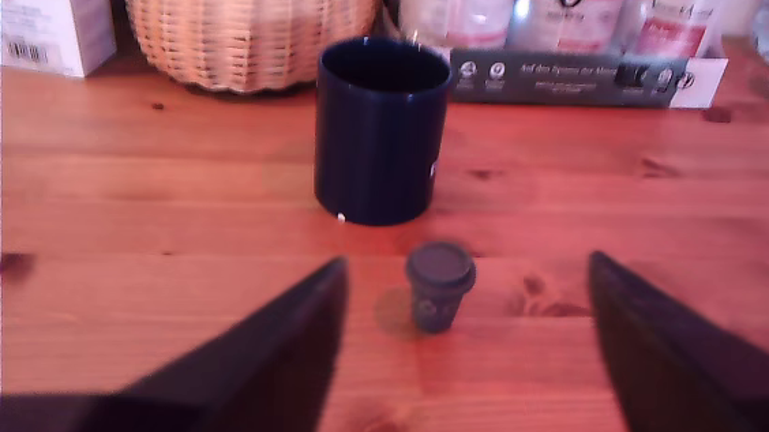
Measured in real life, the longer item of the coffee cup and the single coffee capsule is the coffee cup.
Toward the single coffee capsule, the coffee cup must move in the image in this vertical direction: down.
